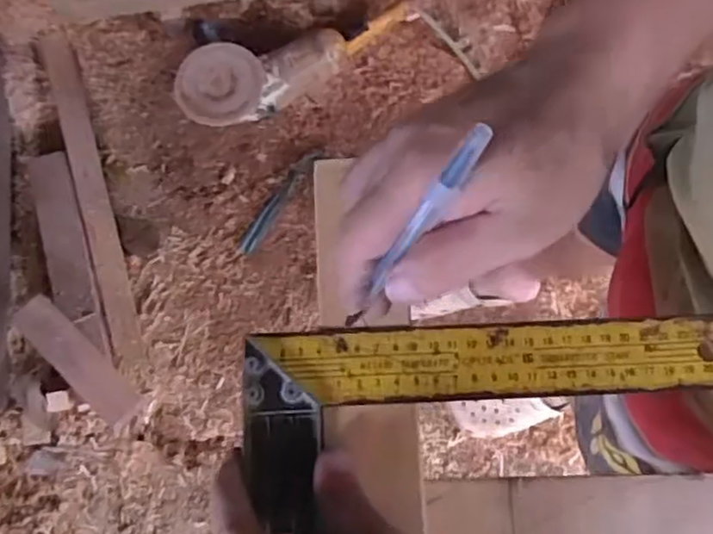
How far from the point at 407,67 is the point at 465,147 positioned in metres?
1.24

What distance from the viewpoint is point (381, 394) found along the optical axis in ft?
1.14

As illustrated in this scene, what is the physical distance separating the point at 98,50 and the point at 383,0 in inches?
24.65

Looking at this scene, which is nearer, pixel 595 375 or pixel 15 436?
pixel 595 375

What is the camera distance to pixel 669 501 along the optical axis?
0.40 meters

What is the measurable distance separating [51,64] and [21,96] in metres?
0.09

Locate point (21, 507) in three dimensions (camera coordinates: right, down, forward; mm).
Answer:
(-616, 443, 1227)

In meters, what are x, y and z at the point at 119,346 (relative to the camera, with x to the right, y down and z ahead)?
(-0.462, 0.155, 1.299)

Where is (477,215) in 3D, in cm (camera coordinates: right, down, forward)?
(5.0, -2.1, 27.7)

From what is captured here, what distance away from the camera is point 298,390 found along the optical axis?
34.5 cm

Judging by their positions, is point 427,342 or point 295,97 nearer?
point 427,342

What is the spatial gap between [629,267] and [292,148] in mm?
929

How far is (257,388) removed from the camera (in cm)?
34.7

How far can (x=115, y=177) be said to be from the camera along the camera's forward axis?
140.9 cm

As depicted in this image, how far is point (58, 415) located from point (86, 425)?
5.5 cm

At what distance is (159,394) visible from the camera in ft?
4.20

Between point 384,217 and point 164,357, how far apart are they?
110.7 cm

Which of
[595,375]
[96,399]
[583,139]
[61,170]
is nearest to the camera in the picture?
[583,139]

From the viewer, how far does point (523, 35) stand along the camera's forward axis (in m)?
1.43

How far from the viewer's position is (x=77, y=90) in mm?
1421

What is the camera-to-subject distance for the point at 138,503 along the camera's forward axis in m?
1.24

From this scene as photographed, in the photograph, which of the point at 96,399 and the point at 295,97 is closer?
the point at 96,399

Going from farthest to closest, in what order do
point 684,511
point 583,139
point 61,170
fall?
1. point 61,170
2. point 684,511
3. point 583,139
